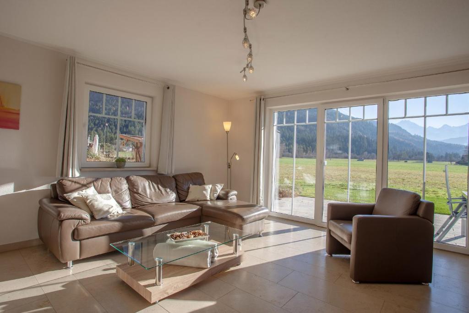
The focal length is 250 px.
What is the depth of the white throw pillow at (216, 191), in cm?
455.9
